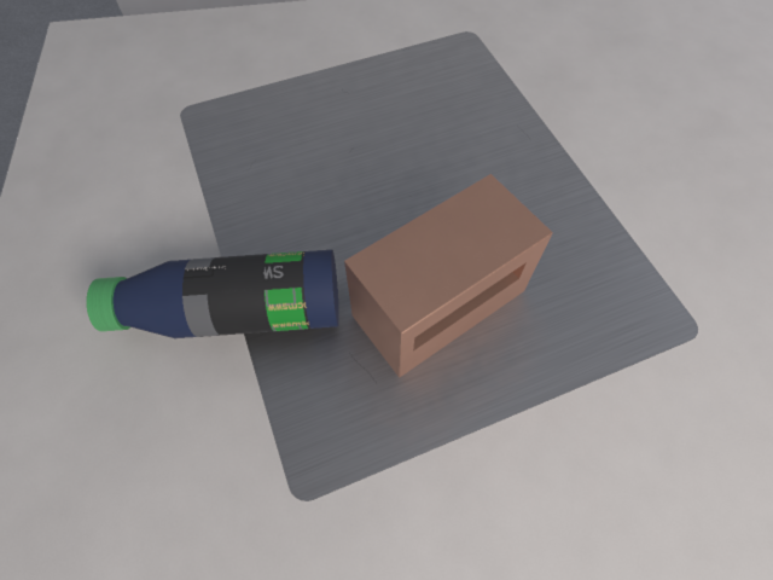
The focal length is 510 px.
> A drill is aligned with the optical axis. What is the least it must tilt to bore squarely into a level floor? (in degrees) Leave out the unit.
28
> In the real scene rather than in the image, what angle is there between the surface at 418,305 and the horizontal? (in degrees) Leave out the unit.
0
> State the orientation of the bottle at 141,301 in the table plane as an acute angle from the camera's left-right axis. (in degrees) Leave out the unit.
5
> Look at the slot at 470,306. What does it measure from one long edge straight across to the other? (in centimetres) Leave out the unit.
2
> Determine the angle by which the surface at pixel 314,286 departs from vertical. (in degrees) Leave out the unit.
65
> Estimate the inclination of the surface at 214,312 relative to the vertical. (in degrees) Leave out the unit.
39
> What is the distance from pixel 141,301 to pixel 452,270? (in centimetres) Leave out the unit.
16
